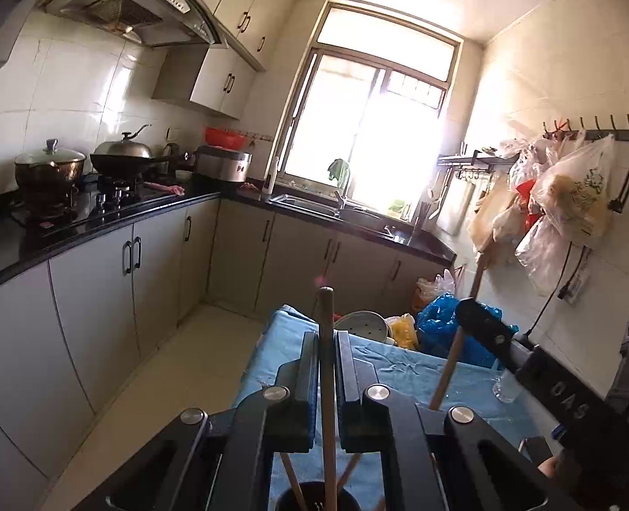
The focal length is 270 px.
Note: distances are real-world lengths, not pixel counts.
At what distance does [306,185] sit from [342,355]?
6.756ft

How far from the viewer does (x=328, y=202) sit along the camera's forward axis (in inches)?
77.52

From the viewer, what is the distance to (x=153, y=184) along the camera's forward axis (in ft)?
3.759

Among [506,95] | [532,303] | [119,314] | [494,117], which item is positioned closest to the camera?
[532,303]

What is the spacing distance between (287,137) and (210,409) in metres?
1.897

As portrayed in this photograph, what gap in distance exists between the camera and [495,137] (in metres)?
1.216

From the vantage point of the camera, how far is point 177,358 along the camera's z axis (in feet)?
3.964

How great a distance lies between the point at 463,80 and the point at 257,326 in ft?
7.858

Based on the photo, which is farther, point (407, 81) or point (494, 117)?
point (407, 81)

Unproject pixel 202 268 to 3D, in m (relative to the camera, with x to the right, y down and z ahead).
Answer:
(-0.697, 0.072, 1.581)

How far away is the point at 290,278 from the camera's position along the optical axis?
5.349 ft

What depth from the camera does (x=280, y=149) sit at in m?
2.008

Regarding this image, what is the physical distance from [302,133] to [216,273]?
1240mm

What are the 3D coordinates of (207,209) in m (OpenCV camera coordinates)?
(-0.590, -0.256, 1.409)

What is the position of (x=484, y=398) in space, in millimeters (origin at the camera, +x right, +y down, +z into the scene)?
(418, 349, 501)

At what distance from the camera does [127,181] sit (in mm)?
928

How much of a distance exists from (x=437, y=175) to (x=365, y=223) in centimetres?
72.3

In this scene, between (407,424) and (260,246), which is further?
(260,246)

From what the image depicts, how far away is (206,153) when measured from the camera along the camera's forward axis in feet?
4.698

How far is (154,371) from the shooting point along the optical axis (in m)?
1.075

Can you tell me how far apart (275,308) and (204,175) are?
939 mm

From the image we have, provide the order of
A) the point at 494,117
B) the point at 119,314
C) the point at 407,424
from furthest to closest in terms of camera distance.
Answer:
the point at 494,117
the point at 119,314
the point at 407,424

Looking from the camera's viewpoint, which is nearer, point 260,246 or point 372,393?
point 372,393
